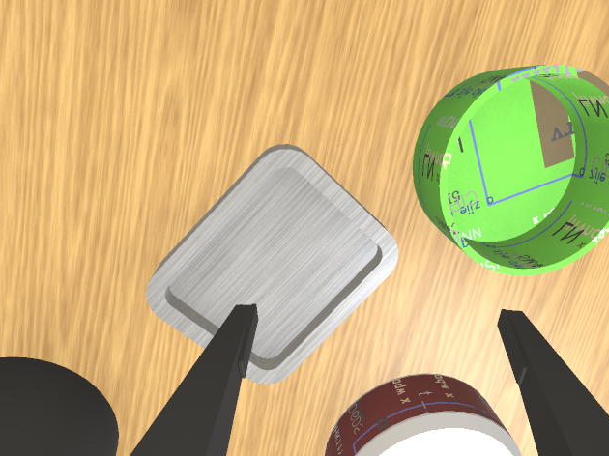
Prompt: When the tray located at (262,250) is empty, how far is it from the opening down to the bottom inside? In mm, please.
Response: ~8 millimetres.

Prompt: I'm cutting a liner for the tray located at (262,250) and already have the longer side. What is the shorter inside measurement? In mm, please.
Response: ~53 millimetres.

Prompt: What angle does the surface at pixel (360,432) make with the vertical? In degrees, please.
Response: ~0 degrees.

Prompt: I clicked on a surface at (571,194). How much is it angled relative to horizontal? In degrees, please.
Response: ~88 degrees.

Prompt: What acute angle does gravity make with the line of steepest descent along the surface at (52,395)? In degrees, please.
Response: ~6 degrees.

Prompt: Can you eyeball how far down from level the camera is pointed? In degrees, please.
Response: ~73 degrees.

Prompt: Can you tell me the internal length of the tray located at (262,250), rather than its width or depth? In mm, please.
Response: ~68 millimetres.

